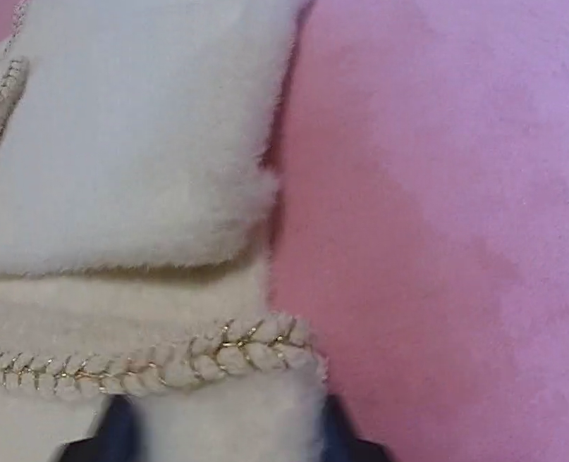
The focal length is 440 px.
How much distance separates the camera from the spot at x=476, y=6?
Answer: Approx. 20.6 cm
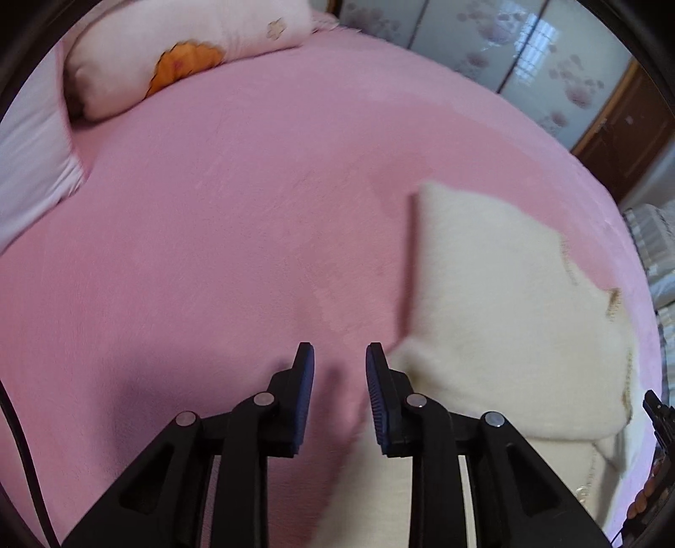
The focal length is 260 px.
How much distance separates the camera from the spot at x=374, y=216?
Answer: Approx. 19.0 cm
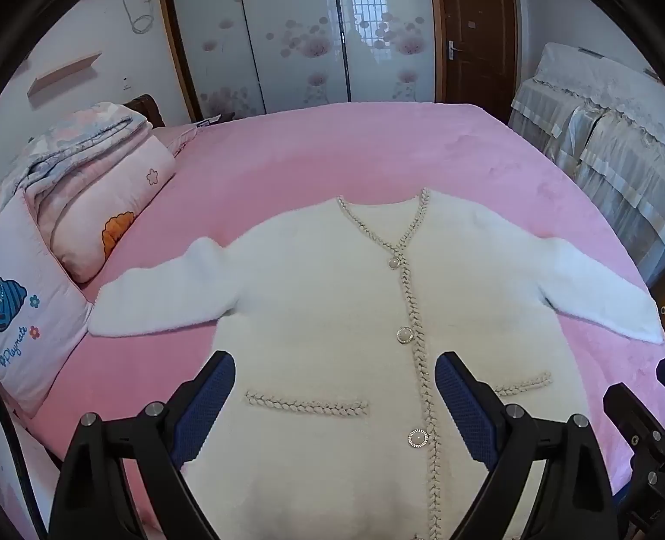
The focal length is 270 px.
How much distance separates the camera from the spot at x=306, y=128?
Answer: Approx. 100.2 cm
